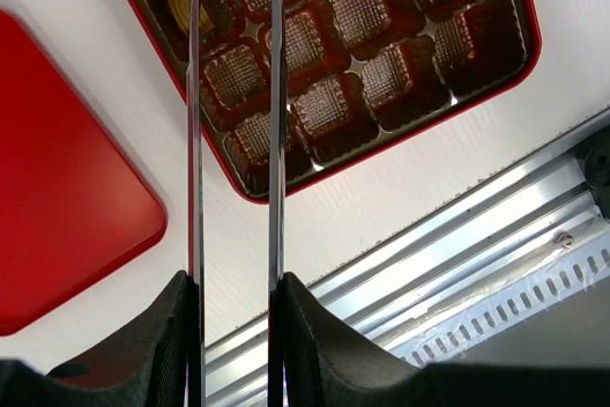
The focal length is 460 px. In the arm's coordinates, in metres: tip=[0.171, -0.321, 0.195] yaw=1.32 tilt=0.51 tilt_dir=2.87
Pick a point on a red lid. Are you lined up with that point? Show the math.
Red lid: pixel (9, 198)
Spot straight below the gripper: (234, 184)
Gap right in the picture ≈ -0.161 m
Gap up in the picture ≈ -0.026 m
Picture right, in the arm's axes = (cos(yaw), sin(yaw)) = (cos(1.32), sin(1.32)) = (0.248, 0.969)
Picture up, in the arm's axes = (-sin(yaw), cos(yaw)) = (-0.969, 0.248)
Move = gap right * picture right + gap up * picture up = -0.161 * (0.248, 0.969) + (-0.026) * (-0.969, 0.248) = (-0.015, -0.162) m
Target = tip + move = (0.171, -0.321) + (-0.015, -0.162) = (0.156, -0.483) m
Length of the move = sqrt((-0.015)^2 + (-0.162)^2) = 0.163 m
Lined up (within 0.02 m)? 0.163 >= 0.02, so no
